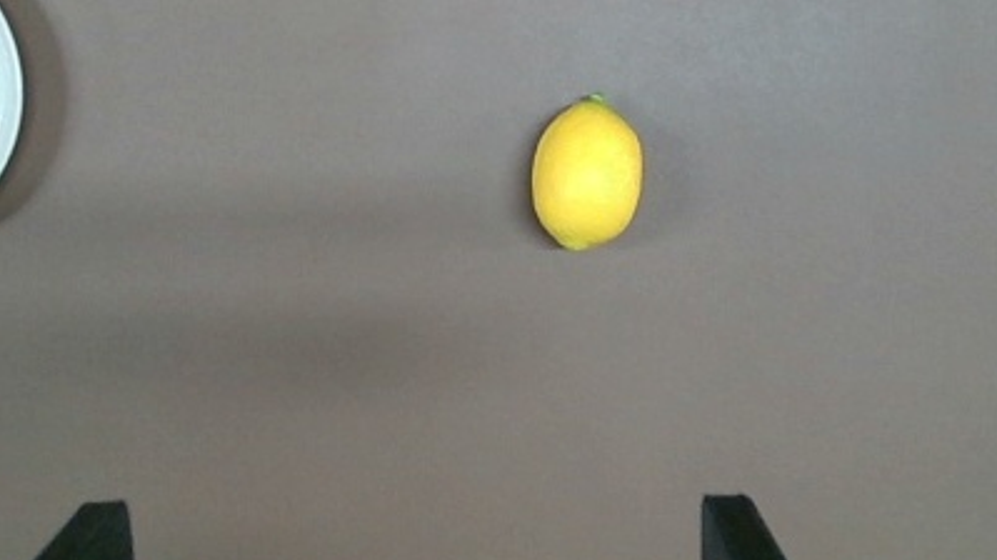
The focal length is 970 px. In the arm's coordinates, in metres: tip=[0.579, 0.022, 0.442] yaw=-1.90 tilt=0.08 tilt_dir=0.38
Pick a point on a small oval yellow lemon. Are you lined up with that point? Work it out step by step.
Small oval yellow lemon: at (588, 173)
Spot straight below the gripper: (495, 212)
Gap right in the image ~ 0.055 m
Gap up in the image ~ 0.028 m
Image right, in the arm's axes = (cos(yaw), sin(yaw)) = (cos(-1.90), sin(-1.90)) = (-0.323, -0.946)
Image up, in the arm's axes = (-sin(yaw), cos(yaw)) = (0.946, -0.323)
Move = gap right * image right + gap up * image up = 0.055 * (-0.323, -0.946) + 0.028 * (0.946, -0.323) = (0.009, -0.061) m
New position = tip + move = (0.579, 0.022) + (0.009, -0.061) = (0.588, -0.039) m
Distance to move = sqrt(0.009**2 + (-0.061)**2) = 0.062 m
Lined up (within 0.02 m)? 0.062 >= 0.02, so no
